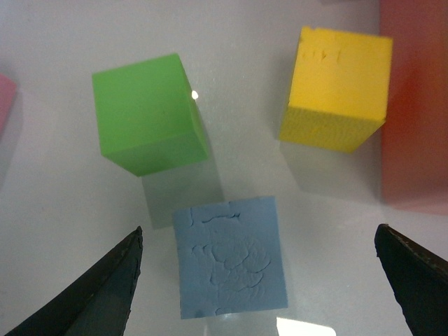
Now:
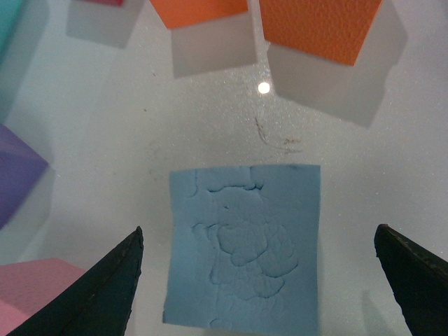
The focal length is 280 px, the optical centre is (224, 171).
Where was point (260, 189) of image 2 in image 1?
moved
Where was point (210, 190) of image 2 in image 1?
moved
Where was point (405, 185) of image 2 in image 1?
[179, 11]
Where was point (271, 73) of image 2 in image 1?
out of view
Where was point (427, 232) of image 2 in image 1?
[190, 30]
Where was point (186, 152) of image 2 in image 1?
[57, 14]
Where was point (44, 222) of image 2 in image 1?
out of view
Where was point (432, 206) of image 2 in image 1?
[192, 18]
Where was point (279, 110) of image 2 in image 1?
out of view
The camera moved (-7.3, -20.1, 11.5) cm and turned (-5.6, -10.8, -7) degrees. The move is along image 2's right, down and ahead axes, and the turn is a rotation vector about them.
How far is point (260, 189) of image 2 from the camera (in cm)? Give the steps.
Match in image 1: it moved, so can't triangulate
Depth by eye ≈ 10.8 cm
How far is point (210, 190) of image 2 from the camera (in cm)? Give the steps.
Match in image 1: it moved, so can't triangulate
Depth by eye ≈ 11.2 cm
